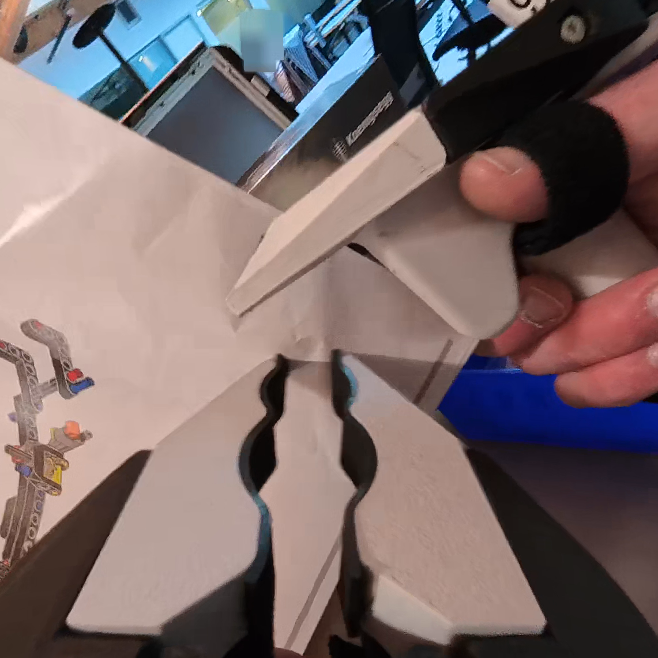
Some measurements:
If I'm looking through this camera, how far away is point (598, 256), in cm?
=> ~15.0 cm
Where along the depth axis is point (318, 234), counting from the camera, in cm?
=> ~12.3 cm
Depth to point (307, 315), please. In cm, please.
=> ~15.1 cm
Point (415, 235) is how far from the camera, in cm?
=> ~13.0 cm
